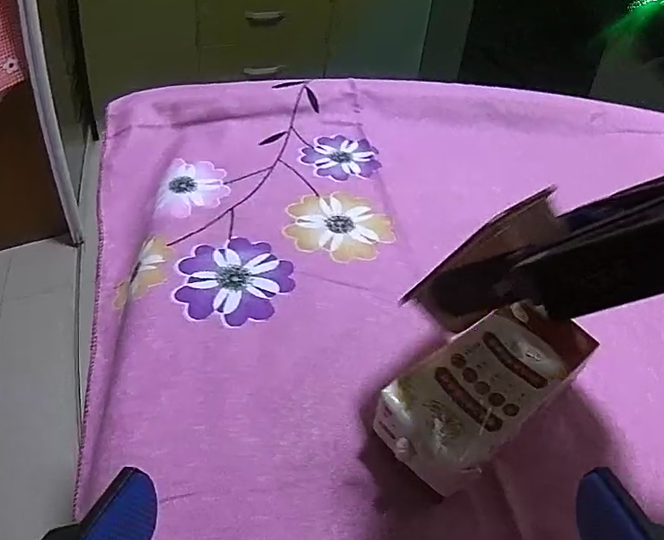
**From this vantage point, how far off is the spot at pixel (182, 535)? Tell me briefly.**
Approximately 8 inches.

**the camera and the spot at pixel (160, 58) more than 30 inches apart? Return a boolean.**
true

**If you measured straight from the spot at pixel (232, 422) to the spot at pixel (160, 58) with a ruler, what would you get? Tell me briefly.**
Looks like 68 inches.

